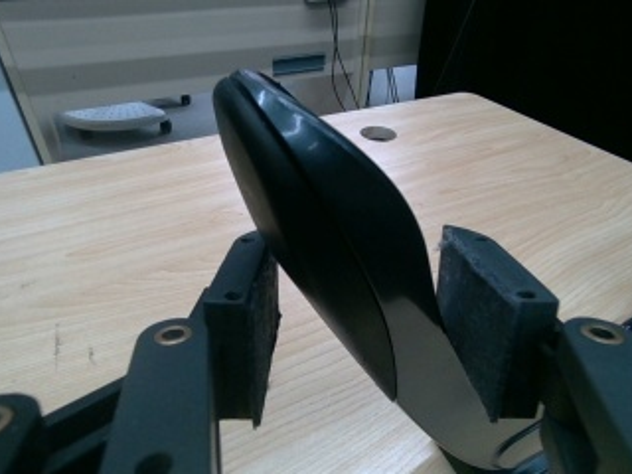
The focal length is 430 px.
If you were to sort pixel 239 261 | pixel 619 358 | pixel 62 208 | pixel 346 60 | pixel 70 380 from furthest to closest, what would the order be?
1. pixel 346 60
2. pixel 62 208
3. pixel 70 380
4. pixel 239 261
5. pixel 619 358

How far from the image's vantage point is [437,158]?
528 mm

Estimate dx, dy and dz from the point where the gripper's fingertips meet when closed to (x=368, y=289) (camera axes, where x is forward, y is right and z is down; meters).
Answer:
(-0.036, 0.000, 0.002)

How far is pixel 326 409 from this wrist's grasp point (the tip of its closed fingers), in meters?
0.176

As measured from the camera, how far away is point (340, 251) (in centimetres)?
7.4

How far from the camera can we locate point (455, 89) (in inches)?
58.54

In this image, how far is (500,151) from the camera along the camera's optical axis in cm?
55.0

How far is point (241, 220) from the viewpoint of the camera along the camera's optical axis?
0.411 m

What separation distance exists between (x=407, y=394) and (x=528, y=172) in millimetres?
485

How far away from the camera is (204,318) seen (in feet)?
0.239

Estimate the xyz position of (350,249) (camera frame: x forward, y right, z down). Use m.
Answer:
(0.073, 0.006, 0.002)

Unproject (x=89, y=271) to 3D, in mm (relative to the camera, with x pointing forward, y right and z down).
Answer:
(348, -185, 28)

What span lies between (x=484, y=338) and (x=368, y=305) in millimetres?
24

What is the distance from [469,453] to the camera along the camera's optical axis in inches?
6.38

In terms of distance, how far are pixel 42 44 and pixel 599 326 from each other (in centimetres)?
147.7

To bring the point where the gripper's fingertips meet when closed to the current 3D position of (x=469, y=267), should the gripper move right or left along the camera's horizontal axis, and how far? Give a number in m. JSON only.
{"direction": "right", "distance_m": 0.022}

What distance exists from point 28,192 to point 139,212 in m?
0.127

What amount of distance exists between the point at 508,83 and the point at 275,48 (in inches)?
32.05

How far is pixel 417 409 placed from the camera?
0.344 ft

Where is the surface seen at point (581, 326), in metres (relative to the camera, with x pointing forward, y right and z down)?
(0.068, 0.042, 0.014)

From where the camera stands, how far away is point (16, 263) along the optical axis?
352mm

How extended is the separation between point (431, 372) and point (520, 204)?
1.341ft

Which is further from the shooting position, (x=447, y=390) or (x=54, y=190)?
(x=54, y=190)

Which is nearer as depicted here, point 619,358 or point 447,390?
point 619,358

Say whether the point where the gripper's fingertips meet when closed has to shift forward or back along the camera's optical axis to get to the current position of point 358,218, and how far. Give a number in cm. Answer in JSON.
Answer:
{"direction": "back", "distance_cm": 4.1}

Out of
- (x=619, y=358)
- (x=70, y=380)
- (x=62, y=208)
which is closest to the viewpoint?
(x=619, y=358)

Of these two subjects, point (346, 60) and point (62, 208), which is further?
point (346, 60)
